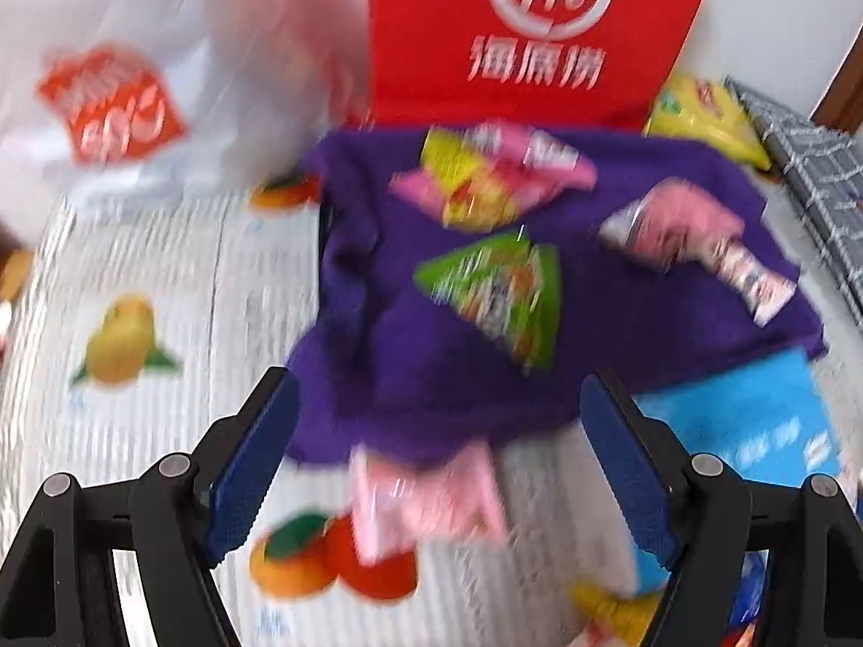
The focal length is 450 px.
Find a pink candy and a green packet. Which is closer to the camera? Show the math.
Pink candy: at (689, 228), depth ≈ 26.1 cm
Green packet: at (500, 294), depth ≈ 22.2 cm
Compare the depths: 22.2 < 26.1
Answer: green packet
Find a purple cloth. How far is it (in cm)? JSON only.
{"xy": [390, 334], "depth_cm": 24.8}
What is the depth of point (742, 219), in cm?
31.0
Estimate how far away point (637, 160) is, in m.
0.35
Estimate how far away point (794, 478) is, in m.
0.15
